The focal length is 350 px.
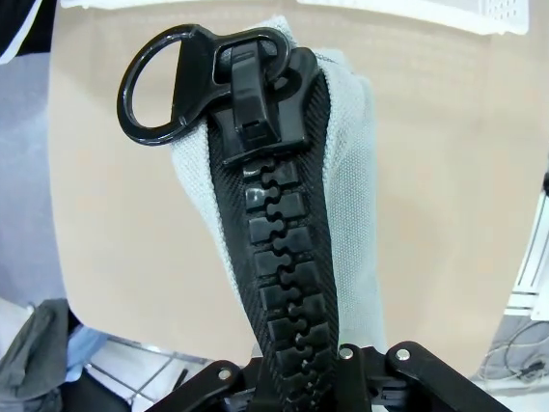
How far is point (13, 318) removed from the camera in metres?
1.854

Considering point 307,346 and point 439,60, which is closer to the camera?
point 307,346

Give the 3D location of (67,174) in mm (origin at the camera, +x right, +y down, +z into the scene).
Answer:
(-264, -42, 391)

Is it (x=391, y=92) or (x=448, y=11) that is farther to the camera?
(x=391, y=92)

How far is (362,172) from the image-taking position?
0.365 feet

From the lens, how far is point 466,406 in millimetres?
70

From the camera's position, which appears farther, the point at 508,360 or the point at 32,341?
the point at 508,360

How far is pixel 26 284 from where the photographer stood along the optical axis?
1.701m

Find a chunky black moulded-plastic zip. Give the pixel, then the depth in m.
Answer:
(277, 269), 0.080 m

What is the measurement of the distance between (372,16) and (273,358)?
324 mm

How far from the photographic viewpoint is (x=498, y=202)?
32.7cm

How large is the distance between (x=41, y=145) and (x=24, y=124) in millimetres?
161

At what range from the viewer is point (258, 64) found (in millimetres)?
84

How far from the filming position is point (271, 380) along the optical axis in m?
0.090

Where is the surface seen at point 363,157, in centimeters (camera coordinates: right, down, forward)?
(2.9, -1.6, 11.0)

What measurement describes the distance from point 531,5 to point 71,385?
6.264ft

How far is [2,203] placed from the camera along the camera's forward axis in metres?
1.560

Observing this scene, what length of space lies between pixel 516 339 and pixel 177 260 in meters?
1.604
